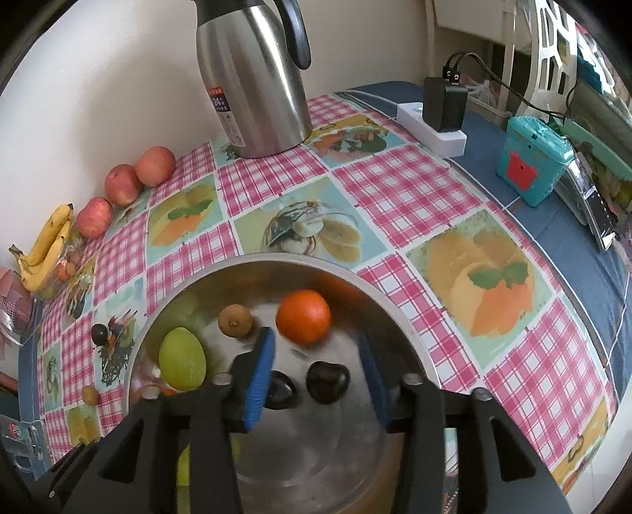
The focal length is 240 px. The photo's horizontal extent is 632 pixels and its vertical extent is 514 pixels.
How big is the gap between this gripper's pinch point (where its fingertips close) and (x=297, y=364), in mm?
49

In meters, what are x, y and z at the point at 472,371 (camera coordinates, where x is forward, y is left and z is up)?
(0.137, -0.114, -0.072)

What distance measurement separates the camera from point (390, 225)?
0.210m

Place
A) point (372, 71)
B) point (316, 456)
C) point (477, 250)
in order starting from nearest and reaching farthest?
point (316, 456)
point (477, 250)
point (372, 71)

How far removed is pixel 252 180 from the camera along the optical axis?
0.904ft

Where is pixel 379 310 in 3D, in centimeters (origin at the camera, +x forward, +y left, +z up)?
(14.3, -3.9, -2.4)

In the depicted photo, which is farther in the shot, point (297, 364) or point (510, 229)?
point (510, 229)

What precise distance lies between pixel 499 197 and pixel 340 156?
0.197 meters

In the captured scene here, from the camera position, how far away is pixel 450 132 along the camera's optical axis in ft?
0.760

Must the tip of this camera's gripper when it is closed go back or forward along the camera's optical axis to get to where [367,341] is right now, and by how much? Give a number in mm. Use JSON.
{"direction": "back", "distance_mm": 24}

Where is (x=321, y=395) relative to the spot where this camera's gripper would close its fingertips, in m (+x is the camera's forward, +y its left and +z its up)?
(0.006, -0.003, -0.040)

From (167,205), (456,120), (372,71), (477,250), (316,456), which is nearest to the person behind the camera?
(316,456)

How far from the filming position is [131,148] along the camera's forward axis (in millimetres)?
308

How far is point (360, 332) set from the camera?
0.159 meters

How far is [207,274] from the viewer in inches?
6.98

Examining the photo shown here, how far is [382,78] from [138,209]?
0.562m

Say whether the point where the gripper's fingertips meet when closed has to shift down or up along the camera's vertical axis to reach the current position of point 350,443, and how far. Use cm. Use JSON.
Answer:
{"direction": "down", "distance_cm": 7.7}

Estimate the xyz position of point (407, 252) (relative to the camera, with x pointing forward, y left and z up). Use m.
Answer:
(0.194, -0.078, 0.016)

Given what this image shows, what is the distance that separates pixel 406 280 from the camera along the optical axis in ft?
0.597

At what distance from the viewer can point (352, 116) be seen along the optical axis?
1.069 feet

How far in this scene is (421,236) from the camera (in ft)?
0.653

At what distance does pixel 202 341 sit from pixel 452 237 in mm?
237

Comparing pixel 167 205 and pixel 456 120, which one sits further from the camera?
pixel 167 205

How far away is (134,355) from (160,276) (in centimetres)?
10.4

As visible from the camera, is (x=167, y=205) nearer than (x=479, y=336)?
No

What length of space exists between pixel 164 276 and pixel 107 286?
4.81 inches

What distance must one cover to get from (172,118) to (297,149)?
258 millimetres
